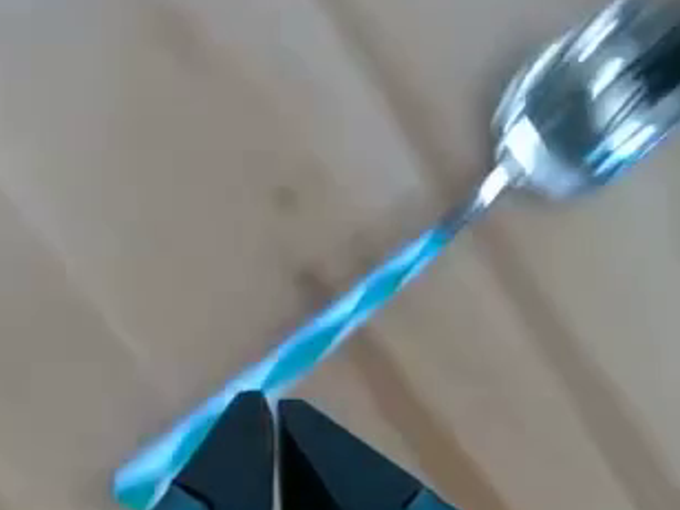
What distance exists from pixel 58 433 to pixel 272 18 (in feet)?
0.371

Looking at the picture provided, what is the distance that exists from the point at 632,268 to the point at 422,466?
0.251 ft

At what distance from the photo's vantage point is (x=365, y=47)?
0.180m

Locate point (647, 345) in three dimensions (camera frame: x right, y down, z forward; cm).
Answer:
(8.2, 2.5, 20.8)

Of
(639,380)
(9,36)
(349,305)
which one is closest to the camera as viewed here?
(9,36)

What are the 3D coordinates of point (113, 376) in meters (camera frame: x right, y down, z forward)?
(-0.055, 0.030, 0.169)

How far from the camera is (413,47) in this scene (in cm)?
18.3

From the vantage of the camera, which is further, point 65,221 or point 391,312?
point 391,312

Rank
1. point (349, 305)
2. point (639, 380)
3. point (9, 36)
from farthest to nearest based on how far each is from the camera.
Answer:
1. point (639, 380)
2. point (349, 305)
3. point (9, 36)

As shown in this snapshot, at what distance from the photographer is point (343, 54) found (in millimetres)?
179

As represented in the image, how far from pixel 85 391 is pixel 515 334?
0.368 feet

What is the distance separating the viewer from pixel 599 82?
198 millimetres

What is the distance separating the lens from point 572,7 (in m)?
0.194

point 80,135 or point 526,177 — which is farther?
point 526,177

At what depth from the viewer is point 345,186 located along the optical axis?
0.182 meters

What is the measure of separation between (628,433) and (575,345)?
0.101 ft

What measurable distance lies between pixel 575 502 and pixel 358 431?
66 millimetres

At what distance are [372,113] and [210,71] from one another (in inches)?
1.60

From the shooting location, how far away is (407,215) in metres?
0.187

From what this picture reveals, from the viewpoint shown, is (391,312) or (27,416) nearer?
(27,416)

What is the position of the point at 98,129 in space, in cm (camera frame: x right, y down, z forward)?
(-5.7, -3.0, 16.4)

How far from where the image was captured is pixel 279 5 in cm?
17.4

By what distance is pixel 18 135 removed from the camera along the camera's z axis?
15.9 cm
